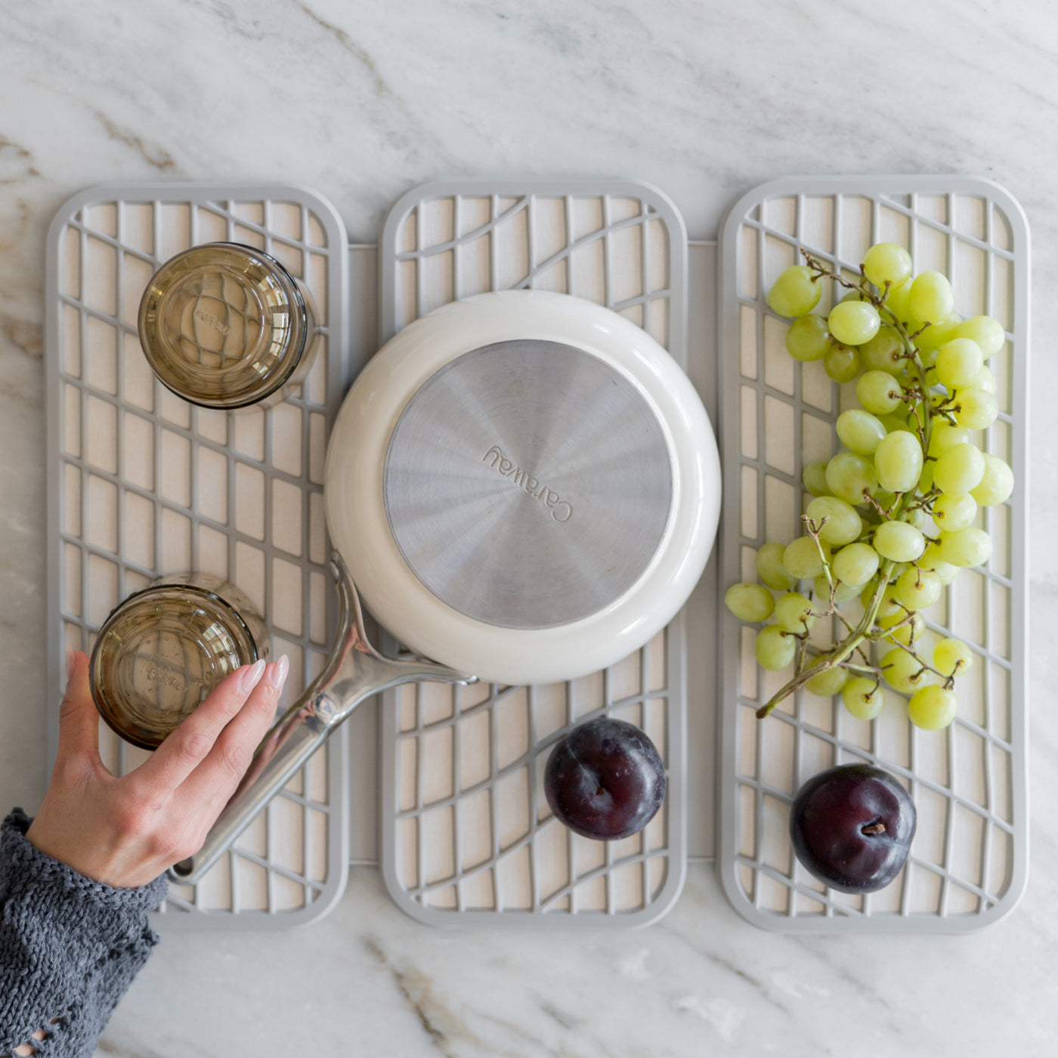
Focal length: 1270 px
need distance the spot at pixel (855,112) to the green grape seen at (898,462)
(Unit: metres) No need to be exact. 0.20 metres
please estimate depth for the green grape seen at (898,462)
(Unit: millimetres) 603 millimetres
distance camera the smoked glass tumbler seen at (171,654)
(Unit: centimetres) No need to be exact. 62 centimetres
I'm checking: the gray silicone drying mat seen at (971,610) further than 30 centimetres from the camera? yes
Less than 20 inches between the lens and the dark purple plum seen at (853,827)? no
